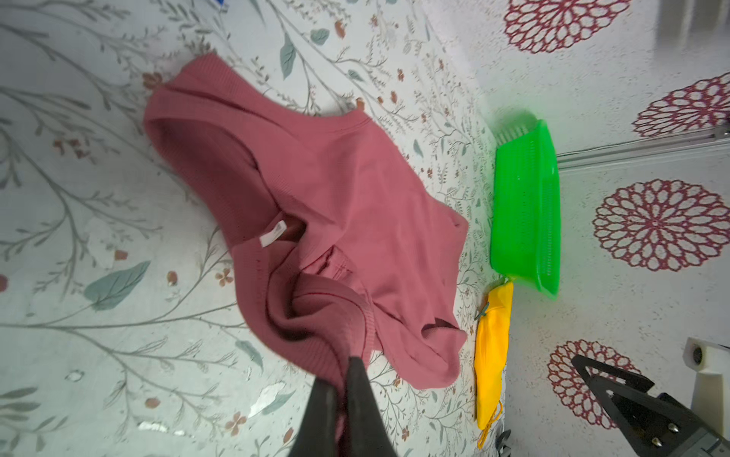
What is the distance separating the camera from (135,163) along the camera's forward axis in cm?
15.1

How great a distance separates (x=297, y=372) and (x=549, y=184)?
0.825 meters

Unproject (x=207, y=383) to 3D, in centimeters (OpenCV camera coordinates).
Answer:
(-9.5, 9.9, 17.2)

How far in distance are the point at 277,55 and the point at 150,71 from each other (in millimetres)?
96

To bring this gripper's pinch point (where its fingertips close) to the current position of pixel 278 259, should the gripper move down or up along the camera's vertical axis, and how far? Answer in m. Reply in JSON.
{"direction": "up", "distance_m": 0.027}

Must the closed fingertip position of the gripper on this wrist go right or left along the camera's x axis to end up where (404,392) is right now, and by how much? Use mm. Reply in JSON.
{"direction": "right", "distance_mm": 70}

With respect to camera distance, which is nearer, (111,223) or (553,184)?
(111,223)

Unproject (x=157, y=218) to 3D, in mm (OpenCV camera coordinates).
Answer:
(-117, -4, 157)

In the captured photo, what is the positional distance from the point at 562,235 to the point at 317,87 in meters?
0.807

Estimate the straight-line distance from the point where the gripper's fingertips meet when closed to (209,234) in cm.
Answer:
13.3

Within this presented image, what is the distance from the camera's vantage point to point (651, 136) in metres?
0.616

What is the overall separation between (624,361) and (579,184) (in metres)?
0.423

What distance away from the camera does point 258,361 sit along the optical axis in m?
0.196

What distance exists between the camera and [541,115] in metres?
0.609

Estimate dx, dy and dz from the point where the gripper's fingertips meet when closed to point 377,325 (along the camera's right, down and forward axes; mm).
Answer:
(31, 50, 180)

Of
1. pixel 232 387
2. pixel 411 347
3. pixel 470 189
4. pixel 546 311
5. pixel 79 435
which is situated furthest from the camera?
pixel 546 311

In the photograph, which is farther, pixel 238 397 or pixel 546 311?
pixel 546 311

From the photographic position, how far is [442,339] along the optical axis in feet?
1.198

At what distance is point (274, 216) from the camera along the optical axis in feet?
0.654

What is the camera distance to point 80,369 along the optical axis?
133mm

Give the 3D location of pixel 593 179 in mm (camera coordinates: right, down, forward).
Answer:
(679, -121, 704)

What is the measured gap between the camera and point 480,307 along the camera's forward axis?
1.716 feet

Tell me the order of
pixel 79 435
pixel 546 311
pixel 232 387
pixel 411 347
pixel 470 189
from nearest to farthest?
pixel 79 435 → pixel 232 387 → pixel 411 347 → pixel 470 189 → pixel 546 311

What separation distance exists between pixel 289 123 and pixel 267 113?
0.020 meters

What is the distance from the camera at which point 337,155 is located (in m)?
0.242

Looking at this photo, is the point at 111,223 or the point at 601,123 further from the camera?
the point at 601,123

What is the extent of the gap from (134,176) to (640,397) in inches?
21.52
